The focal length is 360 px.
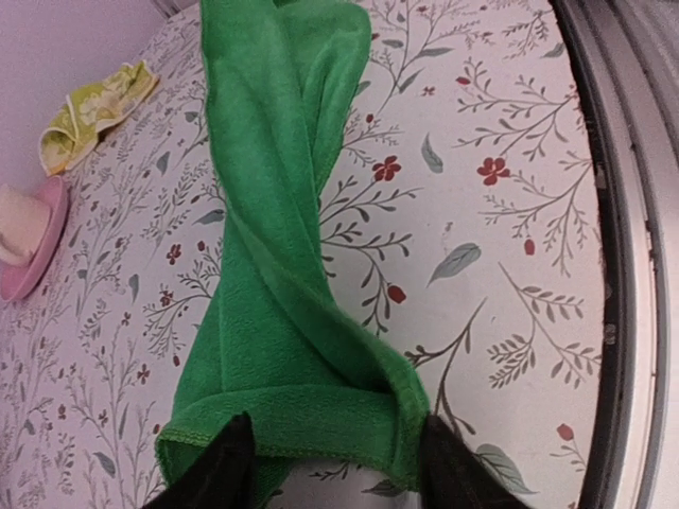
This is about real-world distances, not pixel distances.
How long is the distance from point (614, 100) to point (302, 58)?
24.3 cm

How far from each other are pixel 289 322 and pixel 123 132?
41.2 cm

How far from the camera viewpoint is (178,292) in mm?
239

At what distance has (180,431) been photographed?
130mm

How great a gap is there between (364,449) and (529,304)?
95mm

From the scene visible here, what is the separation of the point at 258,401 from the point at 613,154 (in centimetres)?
22.0

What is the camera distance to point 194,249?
24.9 cm

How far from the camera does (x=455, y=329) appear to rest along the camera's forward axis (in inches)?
6.18

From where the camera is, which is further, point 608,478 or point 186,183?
point 186,183

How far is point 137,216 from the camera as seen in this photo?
30.4 cm

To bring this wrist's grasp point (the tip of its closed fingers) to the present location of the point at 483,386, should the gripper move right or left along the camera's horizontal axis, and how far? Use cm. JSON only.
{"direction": "right", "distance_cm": 6.3}

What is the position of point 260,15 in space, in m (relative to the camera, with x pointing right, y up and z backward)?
(-0.065, 0.200, -0.261)

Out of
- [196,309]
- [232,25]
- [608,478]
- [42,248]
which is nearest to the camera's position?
[608,478]

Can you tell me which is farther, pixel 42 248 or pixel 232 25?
pixel 42 248

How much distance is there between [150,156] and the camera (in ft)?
1.127

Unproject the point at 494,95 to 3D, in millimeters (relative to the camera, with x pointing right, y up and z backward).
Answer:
(101, 98, -202)

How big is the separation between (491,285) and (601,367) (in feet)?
0.213

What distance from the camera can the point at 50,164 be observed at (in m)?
0.448

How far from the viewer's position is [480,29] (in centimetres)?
23.4

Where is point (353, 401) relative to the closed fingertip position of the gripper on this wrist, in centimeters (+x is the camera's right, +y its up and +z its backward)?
(0.7, -1.0, -4.5)

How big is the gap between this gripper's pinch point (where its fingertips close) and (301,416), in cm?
4.7

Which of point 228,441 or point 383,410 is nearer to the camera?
point 228,441

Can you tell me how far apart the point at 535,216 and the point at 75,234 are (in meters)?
0.455

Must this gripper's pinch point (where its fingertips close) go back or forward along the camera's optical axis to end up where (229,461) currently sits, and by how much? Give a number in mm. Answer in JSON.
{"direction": "back", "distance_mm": 18}

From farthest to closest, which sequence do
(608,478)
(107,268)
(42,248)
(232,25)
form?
(42,248) → (107,268) → (232,25) → (608,478)

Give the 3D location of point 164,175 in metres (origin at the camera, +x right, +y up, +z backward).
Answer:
(-0.162, 0.070, -0.313)

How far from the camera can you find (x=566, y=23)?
20.5 cm
